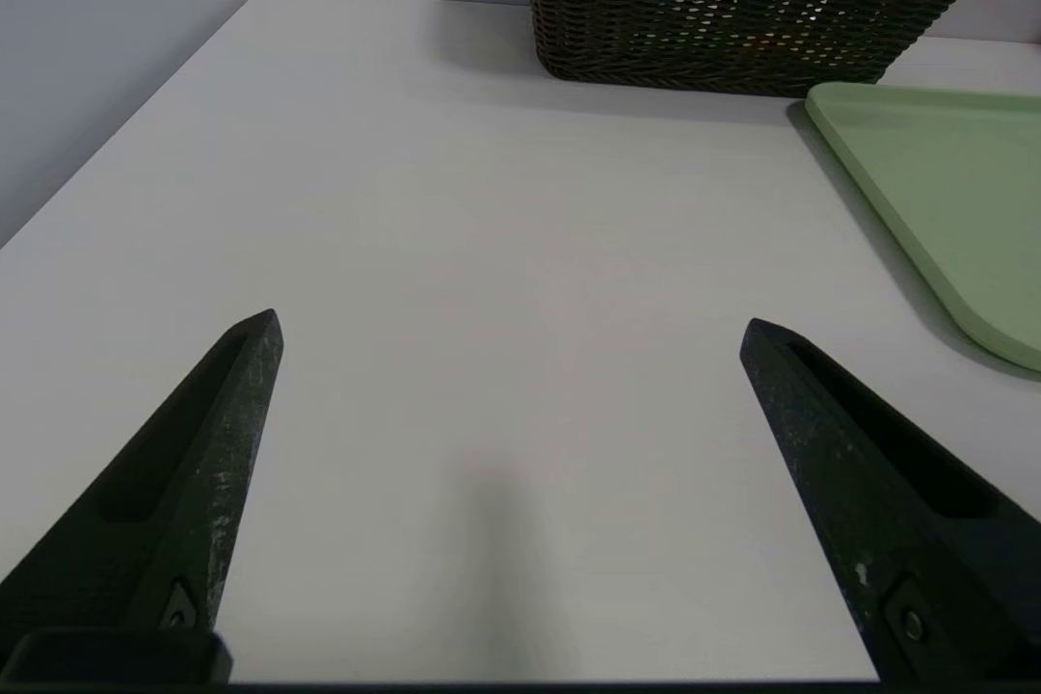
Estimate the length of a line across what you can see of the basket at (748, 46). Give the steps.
True size ≈ 23.7 cm
Edge pixels: (537, 48), (905, 48)
Size in the image = 905 - 537 = 368 px
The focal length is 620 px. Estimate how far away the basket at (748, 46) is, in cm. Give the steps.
Distance from the camera = focal length × true size / size in the image = 620 × 23.7 / 368 = 39.9 cm
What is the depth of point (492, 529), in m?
0.192
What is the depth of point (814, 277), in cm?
28.9
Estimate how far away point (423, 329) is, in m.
0.253
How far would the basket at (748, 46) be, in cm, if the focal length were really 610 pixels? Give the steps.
Distance from the camera = focal length × true size / size in the image = 610 × 23.7 / 368 = 39.3 cm
